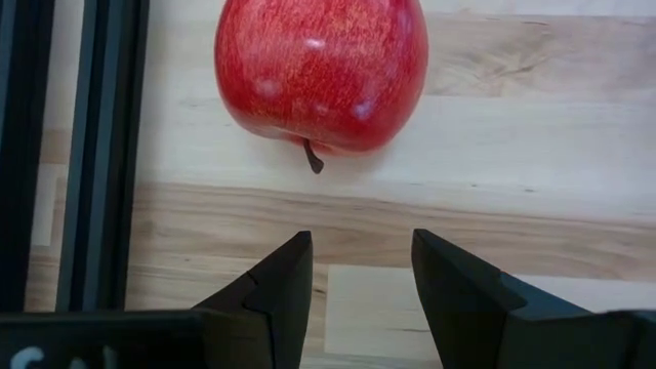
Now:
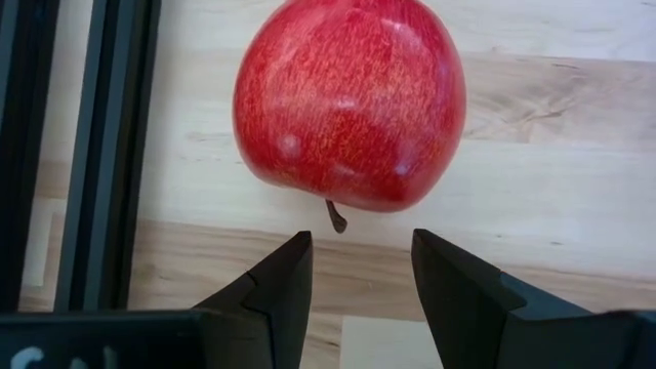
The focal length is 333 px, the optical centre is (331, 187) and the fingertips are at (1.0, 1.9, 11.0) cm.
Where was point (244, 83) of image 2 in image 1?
[222, 29]
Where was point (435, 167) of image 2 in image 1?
[401, 103]
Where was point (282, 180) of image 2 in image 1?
[259, 120]
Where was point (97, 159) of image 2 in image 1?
[96, 122]
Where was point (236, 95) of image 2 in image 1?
[216, 43]
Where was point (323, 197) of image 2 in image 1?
[298, 137]
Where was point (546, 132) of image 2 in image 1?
[518, 87]
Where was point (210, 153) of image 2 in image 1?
[202, 117]
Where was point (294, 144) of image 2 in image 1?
[265, 77]
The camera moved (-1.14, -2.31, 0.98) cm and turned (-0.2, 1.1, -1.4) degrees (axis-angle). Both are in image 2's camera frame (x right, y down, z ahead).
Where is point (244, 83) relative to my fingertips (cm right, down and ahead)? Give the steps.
Match in image 1: (222, 29)
Lens distortion: small
Without the rotation = (222, 29) rotated by (0.2, -1.1, 1.4) degrees = (219, 24)
Parallax in y = 24 - 83 = -59 px
Pixels from centre = 24 - 187 = -163 px
Depth = (focal length * move down - pixels from centre * move ahead) / parallax = (333 * (-2.31) - (-163) * 0.98) / (-59) = (-769.23 - (-159.74)) / (-59) = -609.49 / (-59) = 10.3 cm
Right of the camera = (x - centre x) * depth / focal length = (244 - 331) * 10.3 / 333 = -2.7 cm
Down from the camera = (y - centre y) * depth / focal length = (83 - 187) * 10.3 / 333 = -3.2 cm
From the fingertips = (right, down, depth) - fingertips = (-2.7, -3.2, 10.3) - (1.0, 1.9, 11.0) = (-3.7, -5.1, -0.7) cm
Between the fingers? no
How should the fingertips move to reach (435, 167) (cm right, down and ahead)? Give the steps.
Match in image 1: (401, 103)
Lens distortion: small
Without the rotation = (401, 103) rotated by (0.2, -1.1, 1.4) degrees = (396, 104)
Parallax in y = 104 - 167 = -63 px
Pixels from centre = 104 - 187 = -83 px
Depth = (focal length * move down - pixels from centre * move ahead) / parallax = (333 * (-2.31) - (-83) * 0.98) / (-63) = (-769.23 - (-81.34)) / (-63) = -687.89 / (-63) = 10.9 cm
Right of the camera = (x - centre x) * depth / focal length = (435 - 331) * 10.9 / 333 = 3.4 cm
Down from the camera = (y - centre y) * depth / focal length = (167 - 187) * 10.9 / 333 = -0.7 cm
From the fingertips = (right, down, depth) - fingertips = (3.4, -0.7, 10.9) - (1.0, 1.9, 11.0) = (2.4, -2.6, -0.1) cm
Between the fingers? no
